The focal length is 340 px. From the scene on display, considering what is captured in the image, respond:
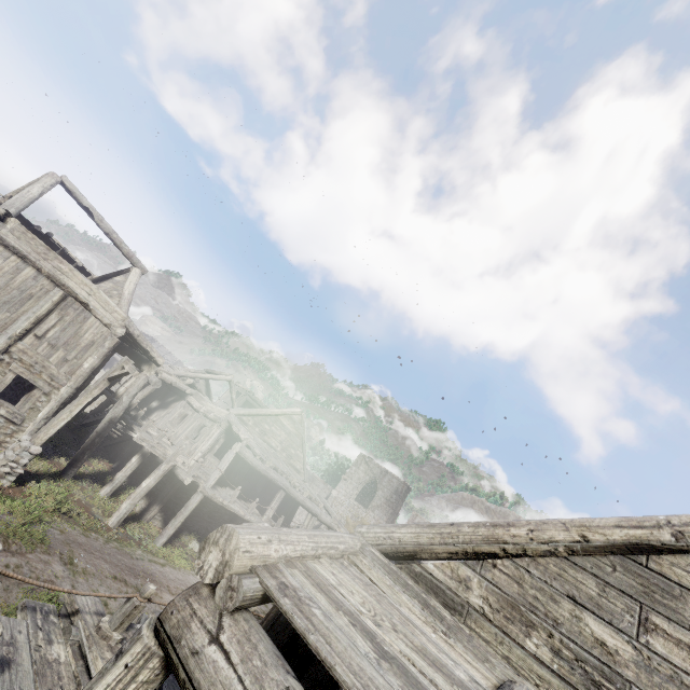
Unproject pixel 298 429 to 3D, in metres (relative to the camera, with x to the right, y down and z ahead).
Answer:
(-3.07, 5.54, 22.59)

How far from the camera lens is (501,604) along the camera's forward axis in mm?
3994

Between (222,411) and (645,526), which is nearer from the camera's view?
(645,526)

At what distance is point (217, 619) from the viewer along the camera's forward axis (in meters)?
2.62

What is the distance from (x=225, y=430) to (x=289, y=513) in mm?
8554

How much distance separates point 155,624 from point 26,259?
43.3 ft

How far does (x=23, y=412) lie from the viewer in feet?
38.8

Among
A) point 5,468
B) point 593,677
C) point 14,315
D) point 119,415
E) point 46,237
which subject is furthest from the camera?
point 46,237

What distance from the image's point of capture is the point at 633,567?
3.76m

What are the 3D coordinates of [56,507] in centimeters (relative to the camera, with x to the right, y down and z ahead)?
(-897, 505, 1073)

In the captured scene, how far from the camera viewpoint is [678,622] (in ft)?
11.2

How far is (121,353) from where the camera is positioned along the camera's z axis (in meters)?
16.5

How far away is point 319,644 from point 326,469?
41.6 m

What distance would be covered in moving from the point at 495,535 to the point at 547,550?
57 cm

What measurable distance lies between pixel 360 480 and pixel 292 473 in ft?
49.7

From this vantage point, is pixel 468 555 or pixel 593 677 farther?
pixel 468 555

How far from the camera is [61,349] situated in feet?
40.5

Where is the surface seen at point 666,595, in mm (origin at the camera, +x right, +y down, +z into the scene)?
(3301, 2571, 3539)

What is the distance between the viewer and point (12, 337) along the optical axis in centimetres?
1120

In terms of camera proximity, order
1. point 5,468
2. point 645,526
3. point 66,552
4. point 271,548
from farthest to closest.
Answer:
point 5,468, point 66,552, point 645,526, point 271,548

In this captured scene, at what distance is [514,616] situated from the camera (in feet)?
12.8

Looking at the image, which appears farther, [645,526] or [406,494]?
[406,494]

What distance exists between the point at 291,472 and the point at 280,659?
722 inches
